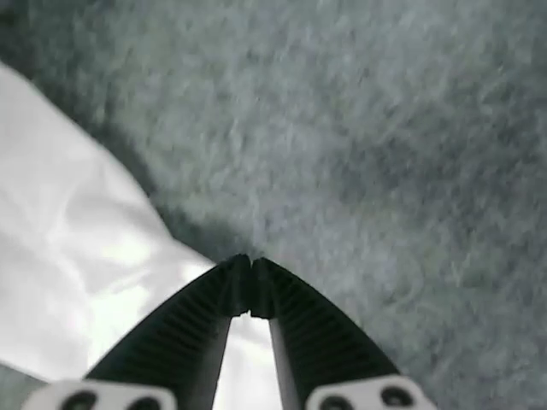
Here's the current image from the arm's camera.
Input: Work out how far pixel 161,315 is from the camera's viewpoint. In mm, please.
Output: 97 mm
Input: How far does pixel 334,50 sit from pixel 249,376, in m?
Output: 0.166 m
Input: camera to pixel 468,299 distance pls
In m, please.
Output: 0.188 m
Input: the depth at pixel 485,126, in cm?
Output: 15.7 cm
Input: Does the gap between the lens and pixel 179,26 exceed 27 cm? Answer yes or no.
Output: no
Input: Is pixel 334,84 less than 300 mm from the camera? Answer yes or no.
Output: yes
